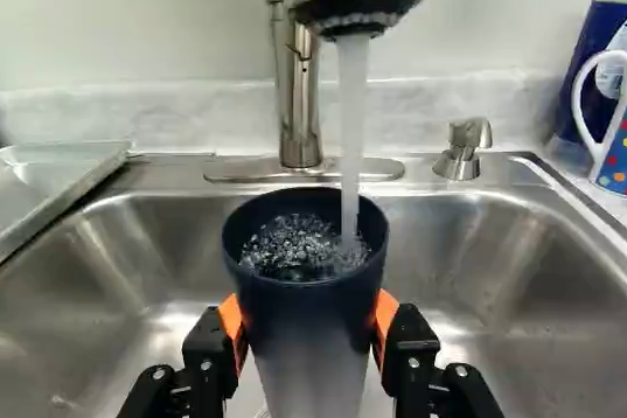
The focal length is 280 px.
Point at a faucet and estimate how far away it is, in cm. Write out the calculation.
Location: (458, 165)
Opposite edges: (453, 178), (478, 117)
Size in the image = sqrt((478 - 453)^2 + (178 - 117)^2) = 66 px
Actual size ≈ 7.3 cm
Depth = focal length * actual size / size in the image = 280 * 7.3 / 66 = 31.0 cm
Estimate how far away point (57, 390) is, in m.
0.29
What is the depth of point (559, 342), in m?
0.27
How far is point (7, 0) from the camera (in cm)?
35.1
